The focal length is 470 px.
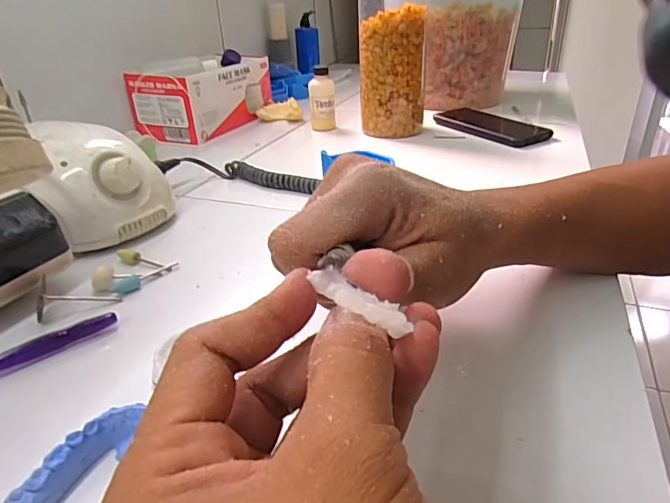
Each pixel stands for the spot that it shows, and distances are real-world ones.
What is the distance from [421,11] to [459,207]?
1.466 ft

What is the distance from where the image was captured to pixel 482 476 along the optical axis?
19.8 cm

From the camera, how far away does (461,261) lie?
0.21 m

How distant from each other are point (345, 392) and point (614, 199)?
259 mm

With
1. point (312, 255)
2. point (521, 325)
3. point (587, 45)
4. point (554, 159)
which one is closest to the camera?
point (312, 255)

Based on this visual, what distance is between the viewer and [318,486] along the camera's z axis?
0.319 feet

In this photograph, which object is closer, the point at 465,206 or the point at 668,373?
the point at 465,206

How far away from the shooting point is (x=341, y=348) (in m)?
0.13

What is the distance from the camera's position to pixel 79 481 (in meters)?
0.21

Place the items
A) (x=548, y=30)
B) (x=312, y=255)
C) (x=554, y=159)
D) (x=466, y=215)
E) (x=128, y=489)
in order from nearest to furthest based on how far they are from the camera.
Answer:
(x=128, y=489) < (x=312, y=255) < (x=466, y=215) < (x=554, y=159) < (x=548, y=30)

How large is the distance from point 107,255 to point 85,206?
41 millimetres

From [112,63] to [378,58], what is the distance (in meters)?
0.47

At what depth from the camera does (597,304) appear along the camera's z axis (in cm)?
30.5

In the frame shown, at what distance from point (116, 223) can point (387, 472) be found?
347mm

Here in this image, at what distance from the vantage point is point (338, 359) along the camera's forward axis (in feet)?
0.42

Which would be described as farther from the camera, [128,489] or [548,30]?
[548,30]

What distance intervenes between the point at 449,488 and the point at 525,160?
451mm

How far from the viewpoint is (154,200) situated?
1.346ft

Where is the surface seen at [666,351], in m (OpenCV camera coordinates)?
(1.550, 0.467, 2.094)

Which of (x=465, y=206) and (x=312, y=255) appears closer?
(x=312, y=255)

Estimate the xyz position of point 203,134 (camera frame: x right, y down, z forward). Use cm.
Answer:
(-17.5, -15.7, 65.0)

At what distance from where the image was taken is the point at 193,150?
2.123 feet

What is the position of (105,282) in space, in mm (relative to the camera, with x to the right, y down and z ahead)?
(-158, 22, 338)
